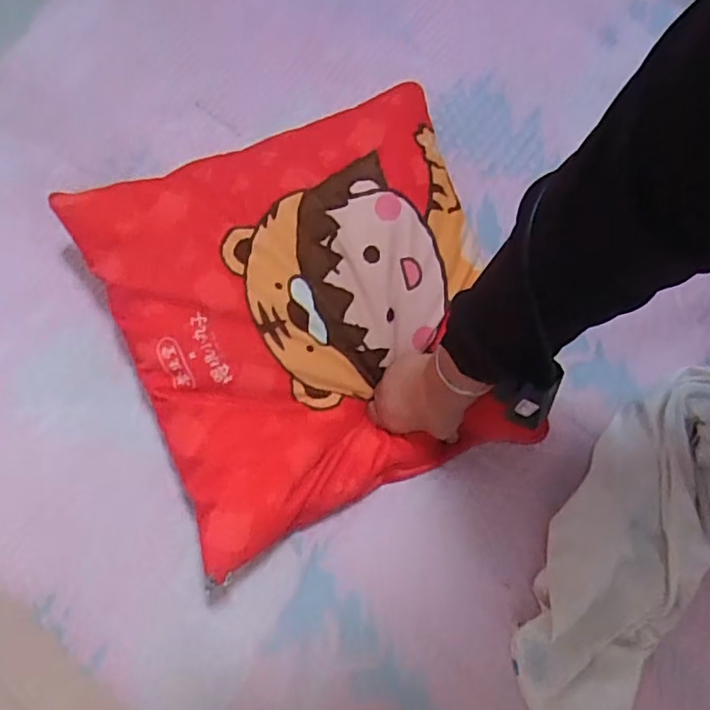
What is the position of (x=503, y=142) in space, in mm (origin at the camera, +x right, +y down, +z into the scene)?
(185, -265, 750)

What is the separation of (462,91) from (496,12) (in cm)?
16.3

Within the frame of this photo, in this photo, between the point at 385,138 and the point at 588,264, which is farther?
the point at 385,138

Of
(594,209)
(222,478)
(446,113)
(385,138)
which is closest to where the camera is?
(594,209)

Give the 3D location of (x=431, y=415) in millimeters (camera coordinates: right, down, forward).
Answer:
(75, 59, 592)

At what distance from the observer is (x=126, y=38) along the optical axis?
762 mm

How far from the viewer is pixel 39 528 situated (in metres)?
0.609

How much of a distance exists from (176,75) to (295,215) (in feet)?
1.086

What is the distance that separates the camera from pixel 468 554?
2.041 feet

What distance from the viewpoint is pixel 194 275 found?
1.886ft

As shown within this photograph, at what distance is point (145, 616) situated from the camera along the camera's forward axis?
0.590 metres

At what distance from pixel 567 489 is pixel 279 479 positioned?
30.2 centimetres

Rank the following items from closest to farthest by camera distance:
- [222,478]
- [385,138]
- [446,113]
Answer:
1. [222,478]
2. [385,138]
3. [446,113]

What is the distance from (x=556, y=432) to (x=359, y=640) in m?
0.297

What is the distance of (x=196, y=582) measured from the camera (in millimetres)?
600

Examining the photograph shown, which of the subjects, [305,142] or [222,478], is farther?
[305,142]

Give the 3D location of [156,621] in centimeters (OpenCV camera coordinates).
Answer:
(-19.4, 26.0, 58.9)

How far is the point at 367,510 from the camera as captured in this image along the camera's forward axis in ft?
2.049

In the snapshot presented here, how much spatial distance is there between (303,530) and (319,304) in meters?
0.230

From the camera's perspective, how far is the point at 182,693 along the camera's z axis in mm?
562

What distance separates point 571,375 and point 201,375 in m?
0.405

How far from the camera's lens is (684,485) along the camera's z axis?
60.8cm

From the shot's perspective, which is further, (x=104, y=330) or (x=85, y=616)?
(x=104, y=330)
